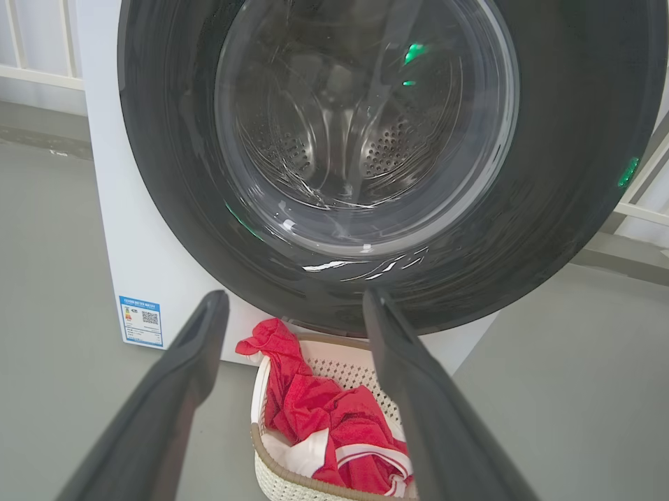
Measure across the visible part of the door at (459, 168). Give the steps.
True size: about 50.0 cm
Opposite edges: (138, 168), (635, 168)
Size in pixels = 635 - 138 = 497 px
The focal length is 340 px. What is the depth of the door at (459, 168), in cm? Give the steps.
Depth = focal length * true size / size in pixels = 340 * 50.0 / 497 = 34.2 cm
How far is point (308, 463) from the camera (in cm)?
43.9
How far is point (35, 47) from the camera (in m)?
1.103
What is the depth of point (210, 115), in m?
0.396
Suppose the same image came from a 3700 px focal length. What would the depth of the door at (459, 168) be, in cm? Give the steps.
Depth = focal length * true size / size in pixels = 3700 * 50.0 / 497 = 372.2 cm
